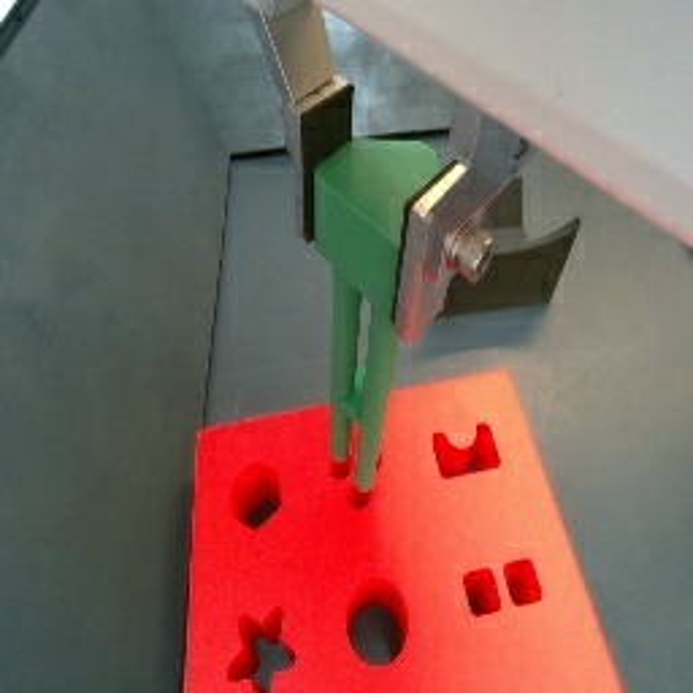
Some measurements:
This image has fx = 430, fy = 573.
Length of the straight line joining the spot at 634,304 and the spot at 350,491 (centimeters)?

Estimated: 32.1 cm.

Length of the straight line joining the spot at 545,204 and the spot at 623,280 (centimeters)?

Estimated: 10.4 cm.

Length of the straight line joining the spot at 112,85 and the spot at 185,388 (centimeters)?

Estimated: 24.6 cm.

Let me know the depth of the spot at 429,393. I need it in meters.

About 0.307 m from the camera.

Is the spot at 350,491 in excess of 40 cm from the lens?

No.

